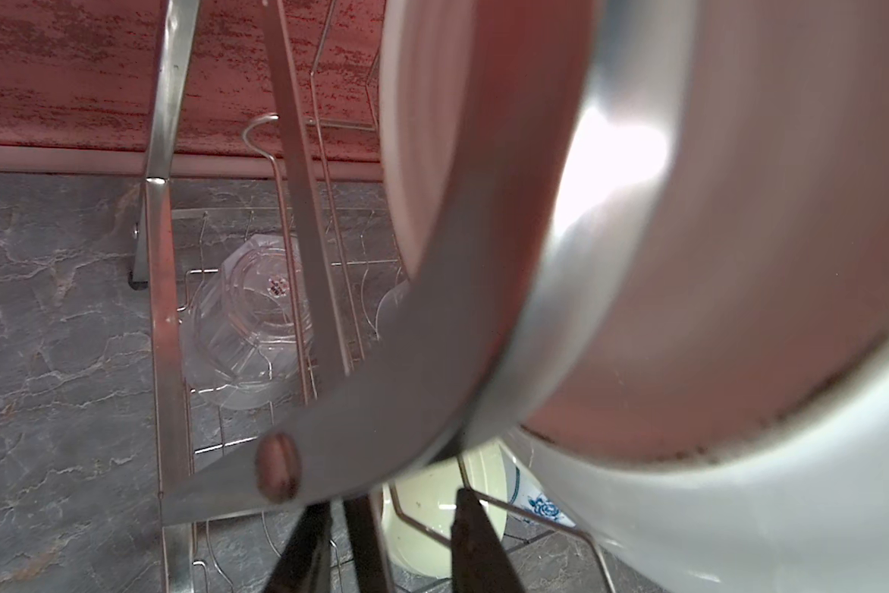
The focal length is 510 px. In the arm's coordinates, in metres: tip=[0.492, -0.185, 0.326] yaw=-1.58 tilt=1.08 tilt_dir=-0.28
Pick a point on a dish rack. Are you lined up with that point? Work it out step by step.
Dish rack: at (378, 590)
Spot straight below the gripper: (382, 525)
Error right in the picture ≈ 0.001 m
Error up in the picture ≈ -0.010 m
Picture right, in the arm's axes = (cos(yaw), sin(yaw)) = (cos(-1.58), sin(-1.58)) = (-0.009, -1.000)
Picture up, in the arm's axes = (-sin(yaw), cos(yaw)) = (1.000, -0.009)
Move = error right × picture right + error up × picture up = 0.001 × (-0.009, -1.000) + (-0.010) × (1.000, -0.009) = (-0.010, -0.001) m
New position = tip + move = (0.492, -0.185) + (-0.010, -0.001) = (0.482, -0.186) m
Distance to move = √((-0.010)² + (-0.001)²) = 0.010 m
Lined up (within 0.02 m)? 0.010 < 0.02, so yes
